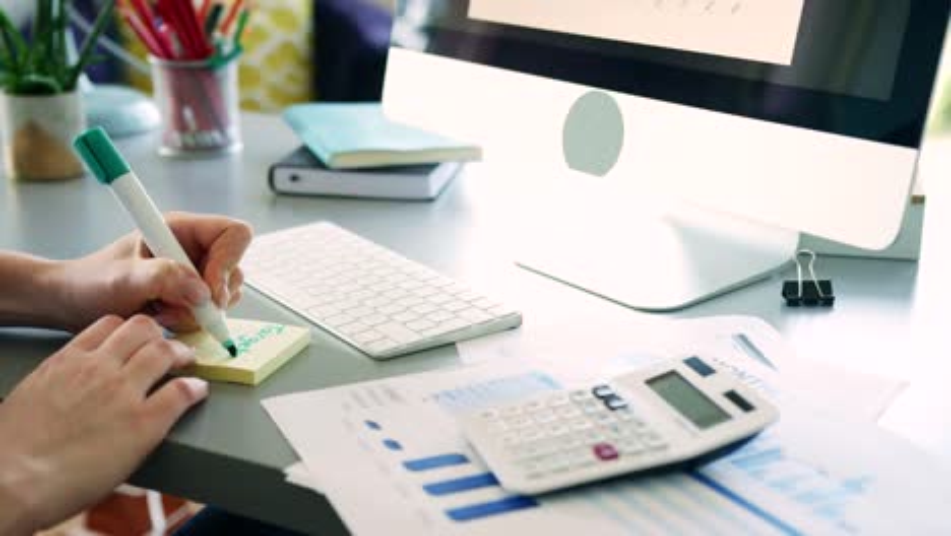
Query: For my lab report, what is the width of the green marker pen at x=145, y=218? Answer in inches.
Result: 0.6 inches
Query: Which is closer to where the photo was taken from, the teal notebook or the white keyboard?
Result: the white keyboard
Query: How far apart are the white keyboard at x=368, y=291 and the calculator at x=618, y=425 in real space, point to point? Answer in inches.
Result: 9.6 inches
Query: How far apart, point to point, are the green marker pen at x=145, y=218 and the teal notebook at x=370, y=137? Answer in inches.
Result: 14.3 inches
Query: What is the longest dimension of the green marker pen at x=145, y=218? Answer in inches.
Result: 6.1 inches
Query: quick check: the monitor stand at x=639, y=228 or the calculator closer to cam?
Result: the calculator
